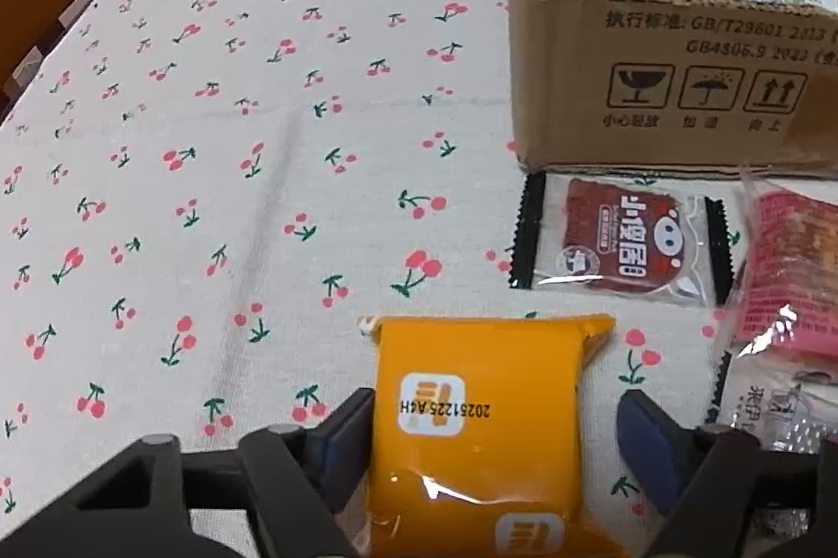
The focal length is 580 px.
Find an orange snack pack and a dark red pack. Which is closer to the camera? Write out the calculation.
Orange snack pack: pixel (478, 426), depth ≈ 13.1 cm
Dark red pack: pixel (620, 239), depth ≈ 18.9 cm
Comparison: 13.1 < 18.9
Closer: orange snack pack
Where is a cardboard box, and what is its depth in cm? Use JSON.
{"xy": [780, 91], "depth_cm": 17.3}
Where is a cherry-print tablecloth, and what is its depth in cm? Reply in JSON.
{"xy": [236, 91], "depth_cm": 23.9}
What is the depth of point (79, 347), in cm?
16.9
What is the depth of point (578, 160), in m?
0.203
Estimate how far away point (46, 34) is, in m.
0.333
